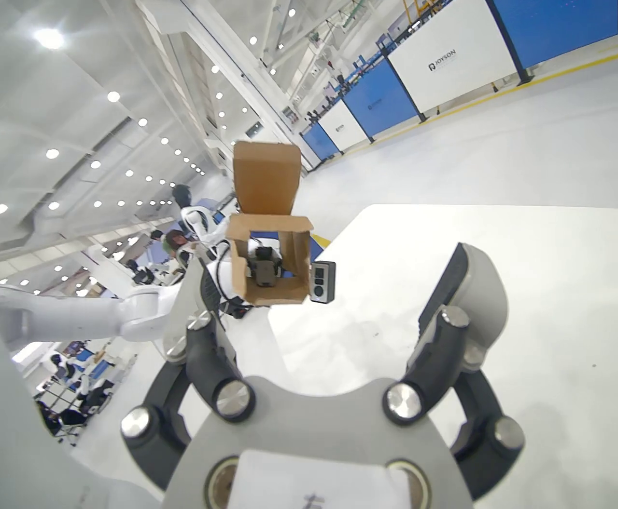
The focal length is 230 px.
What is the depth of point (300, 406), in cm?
5.4
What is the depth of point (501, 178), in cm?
154.5
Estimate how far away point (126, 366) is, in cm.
391.0
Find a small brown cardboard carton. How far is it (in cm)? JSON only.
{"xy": [267, 170], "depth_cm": 25.7}
